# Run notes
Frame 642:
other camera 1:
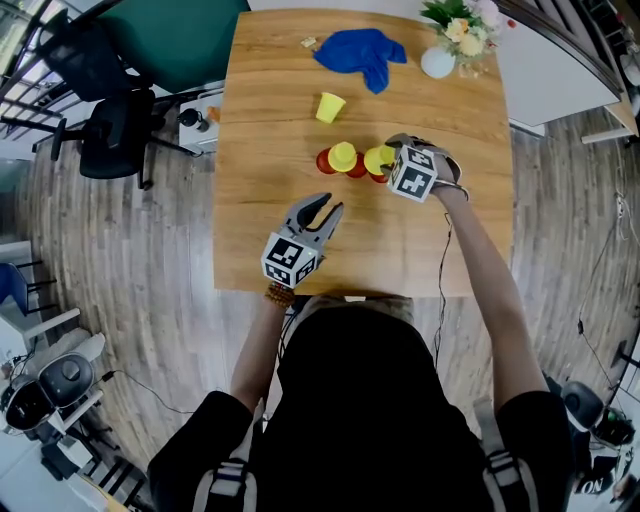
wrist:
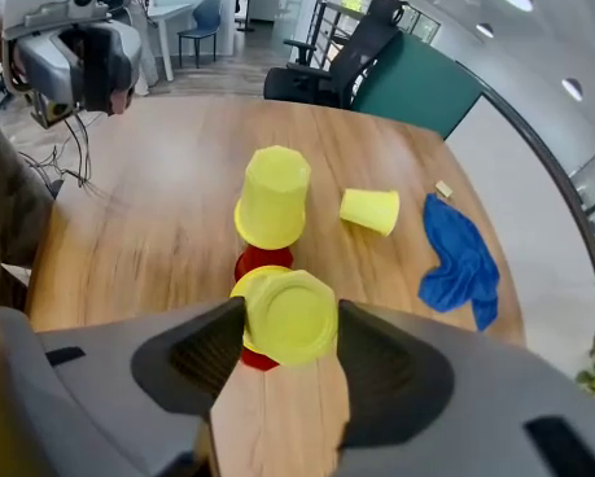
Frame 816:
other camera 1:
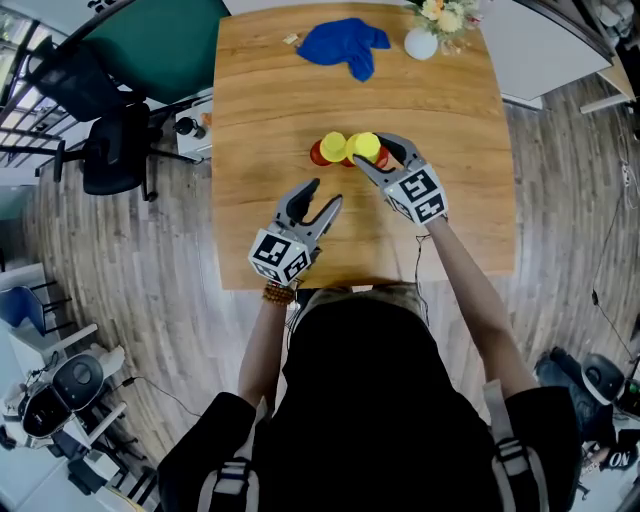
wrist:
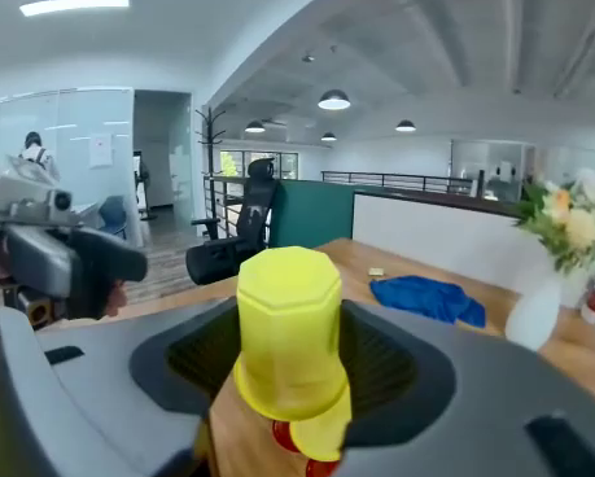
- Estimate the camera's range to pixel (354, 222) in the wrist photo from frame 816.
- approximately 82.6 centimetres
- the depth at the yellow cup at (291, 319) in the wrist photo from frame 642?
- approximately 11.1 centimetres
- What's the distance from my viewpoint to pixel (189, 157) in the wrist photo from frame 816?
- approximately 257.6 centimetres
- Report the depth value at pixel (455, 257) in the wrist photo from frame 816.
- approximately 53.8 centimetres
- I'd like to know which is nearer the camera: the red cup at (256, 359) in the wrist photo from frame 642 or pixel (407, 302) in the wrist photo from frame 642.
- the red cup at (256, 359) in the wrist photo from frame 642
